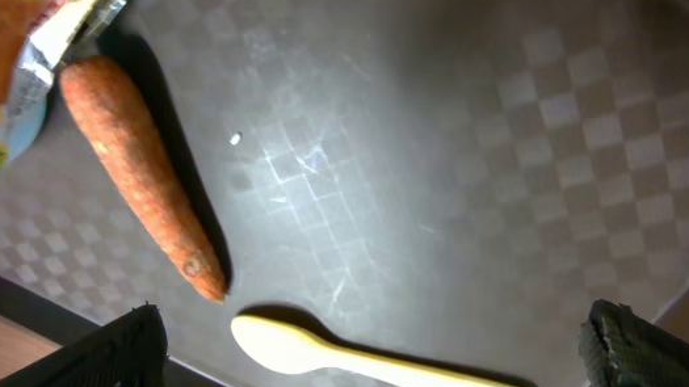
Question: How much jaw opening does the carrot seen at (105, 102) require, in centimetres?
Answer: Somewhere near 2 cm.

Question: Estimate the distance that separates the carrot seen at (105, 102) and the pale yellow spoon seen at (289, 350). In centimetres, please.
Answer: Around 15 cm.

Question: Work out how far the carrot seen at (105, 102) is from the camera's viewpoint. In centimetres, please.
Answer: I'd say 16 cm.

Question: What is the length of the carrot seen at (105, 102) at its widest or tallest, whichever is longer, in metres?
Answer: Approximately 0.12 m.

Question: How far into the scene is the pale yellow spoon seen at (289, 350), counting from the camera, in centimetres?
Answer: It's 22 cm away.

